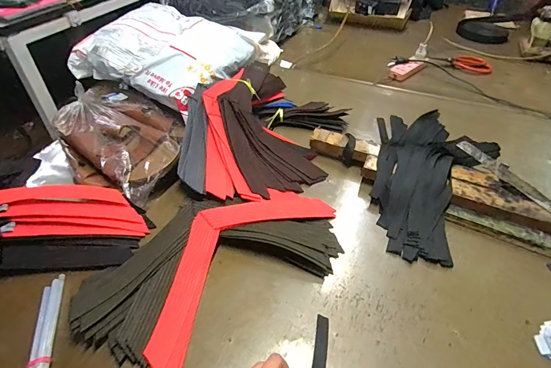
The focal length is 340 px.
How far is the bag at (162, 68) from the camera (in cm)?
73.9
